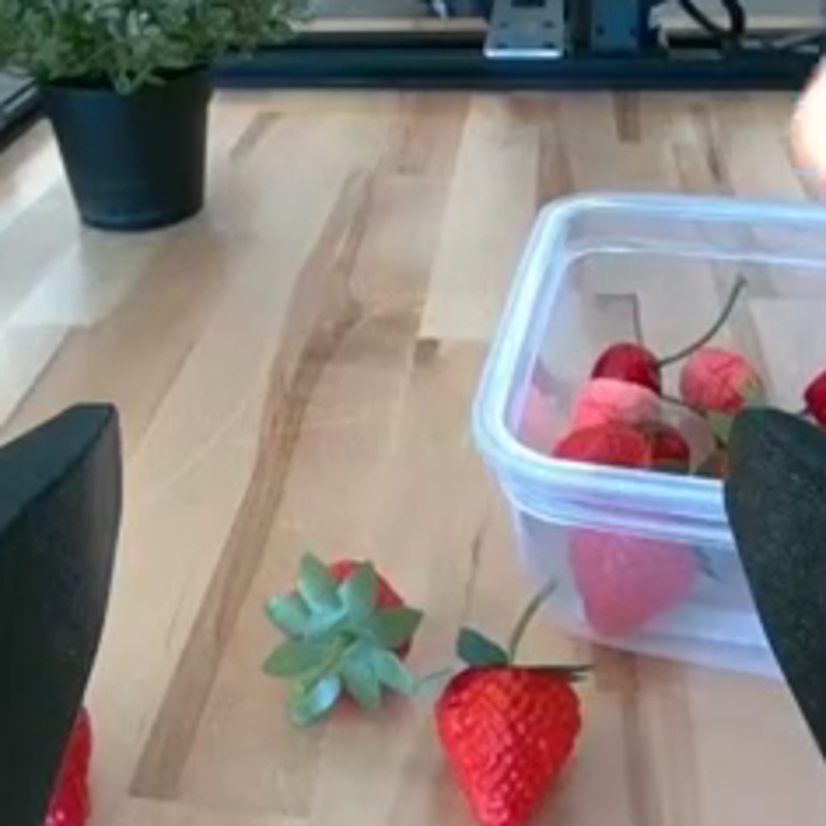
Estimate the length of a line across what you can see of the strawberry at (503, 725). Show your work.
Physical size ≈ 3.2 cm
Endpoints: (446, 754), (572, 692)
Size in pixels = √((572 - 446)² + (754 - 692)²) = 140 px
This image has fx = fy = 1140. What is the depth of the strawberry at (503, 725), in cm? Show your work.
Depth = focal length × physical size / size in pixels = 1140 × 3.2 / 140 = 26.1 cm
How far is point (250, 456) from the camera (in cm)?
38.8
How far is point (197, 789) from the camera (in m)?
0.274
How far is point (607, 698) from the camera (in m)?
0.288
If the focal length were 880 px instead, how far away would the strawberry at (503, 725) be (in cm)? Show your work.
Depth = focal length × physical size / size in pixels = 880 × 3.2 / 140 = 20.1 cm
